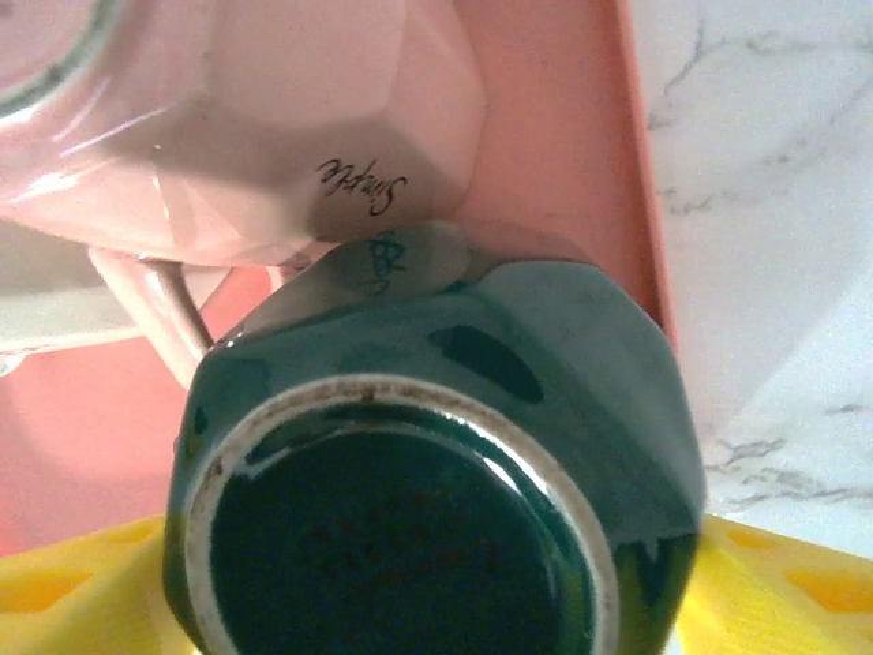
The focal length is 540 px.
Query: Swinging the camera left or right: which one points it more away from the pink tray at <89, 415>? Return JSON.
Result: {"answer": "right"}
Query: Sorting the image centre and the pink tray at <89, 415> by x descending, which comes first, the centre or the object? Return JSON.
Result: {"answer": "the centre"}
